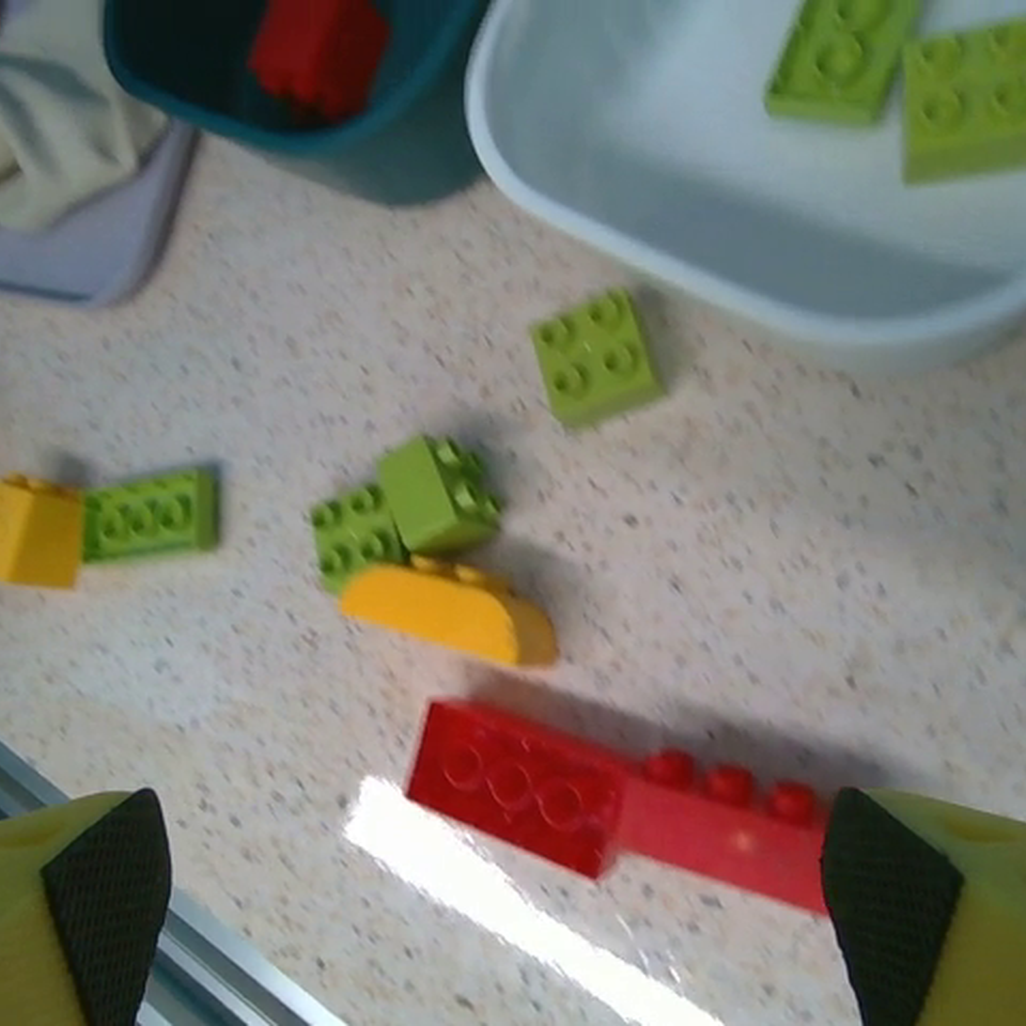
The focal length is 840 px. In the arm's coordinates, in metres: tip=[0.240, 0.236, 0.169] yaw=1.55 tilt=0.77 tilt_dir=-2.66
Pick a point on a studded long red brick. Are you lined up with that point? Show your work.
Studded long red brick: at (629, 794)
Spot straight below the gripper: (731, 743)
Gap right in the picture ≈ -0.022 m
Gap up in the picture ≈ -0.010 m
Picture right, in the arm's axes = (cos(yaw), sin(yaw)) = (cos(1.55), sin(1.55)) = (0.021, 1.000)
Picture up, in the arm's axes = (-sin(yaw), cos(yaw)) = (-1.000, 0.021)
Move = gap right × picture right + gap up × picture up = -0.022 × (0.021, 1.000) + (-0.010) × (-1.000, 0.021) = (0.010, -0.022) m
Target = tip + move = (0.240, 0.236) + (0.010, -0.022) = (0.250, 0.214) m
Length of the move = √(0.010² + (-0.022)²) = 0.024 m
Lined up (within 0.02 m)? 0.024 ≥ 0.02, so no
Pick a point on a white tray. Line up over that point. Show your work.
White tray: at (738, 244)
Spot straight below the gripper: (731, 743)
Gap right in the picture ≈ 0.012 m
Gap up in the picture ≈ 0.147 m
Picture right, in the arm's axes = (cos(yaw), sin(yaw)) = (cos(1.55), sin(1.55)) = (0.021, 1.000)
Picture up, in the arm's axes = (-sin(yaw), cos(yaw)) = (-1.000, 0.021)
Move = gap right × picture right + gap up × picture up = 0.012 × (0.021, 1.000) + 0.147 × (-1.000, 0.021) = (-0.147, 0.015) m
Target = tip + move = (0.240, 0.236) + (-0.147, 0.015) = (0.093, 0.251) m
Length of the move = √((-0.147)² + 0.015²) = 0.148 m
Already lined up (within 0.02 m)? 0.148 ≥ 0.02, so no
